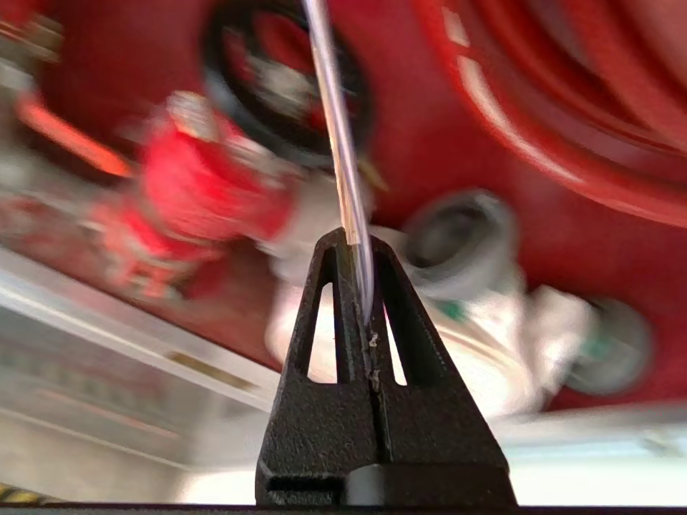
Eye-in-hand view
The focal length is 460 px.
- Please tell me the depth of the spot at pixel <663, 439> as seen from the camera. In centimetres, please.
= 39
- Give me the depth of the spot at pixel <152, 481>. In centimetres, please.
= 132
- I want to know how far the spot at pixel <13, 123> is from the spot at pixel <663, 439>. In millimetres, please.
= 581
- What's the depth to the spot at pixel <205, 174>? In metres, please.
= 0.29
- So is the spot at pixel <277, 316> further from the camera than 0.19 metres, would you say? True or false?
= True.
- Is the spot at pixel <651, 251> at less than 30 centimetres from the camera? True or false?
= False.
